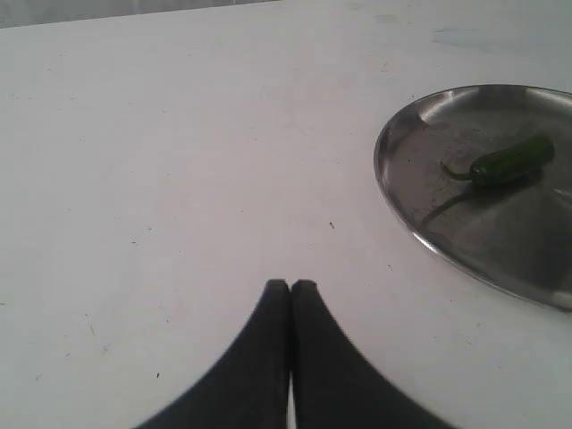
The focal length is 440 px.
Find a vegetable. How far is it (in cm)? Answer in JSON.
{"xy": [511, 159], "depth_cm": 32.8}
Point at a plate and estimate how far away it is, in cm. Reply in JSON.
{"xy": [447, 228], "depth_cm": 30.4}
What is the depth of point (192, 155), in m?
0.384
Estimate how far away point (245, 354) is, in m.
0.080
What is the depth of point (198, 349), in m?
0.243
